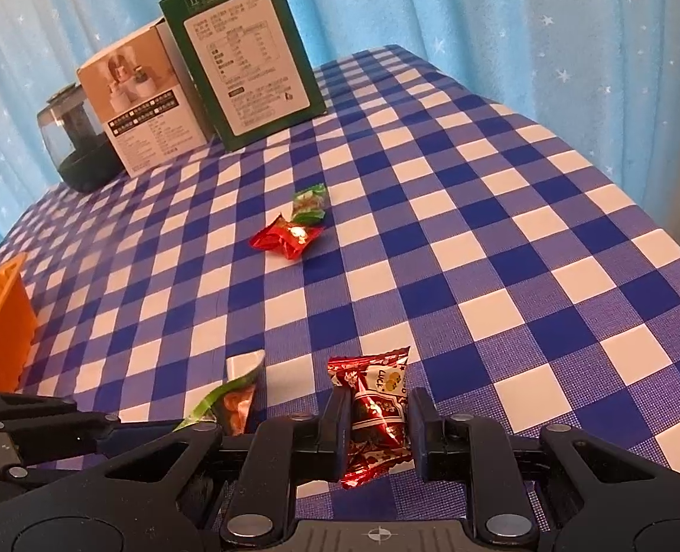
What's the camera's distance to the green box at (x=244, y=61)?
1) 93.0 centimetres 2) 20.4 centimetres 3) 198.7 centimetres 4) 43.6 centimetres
4

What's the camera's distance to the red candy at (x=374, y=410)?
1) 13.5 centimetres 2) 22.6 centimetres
1

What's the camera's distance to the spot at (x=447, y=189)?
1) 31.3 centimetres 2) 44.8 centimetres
1

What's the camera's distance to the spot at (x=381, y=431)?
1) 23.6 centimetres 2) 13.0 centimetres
2

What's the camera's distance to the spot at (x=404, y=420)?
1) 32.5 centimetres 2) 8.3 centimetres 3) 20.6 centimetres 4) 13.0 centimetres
4

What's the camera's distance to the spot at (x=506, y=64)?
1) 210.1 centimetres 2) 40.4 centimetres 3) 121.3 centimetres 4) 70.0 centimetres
4

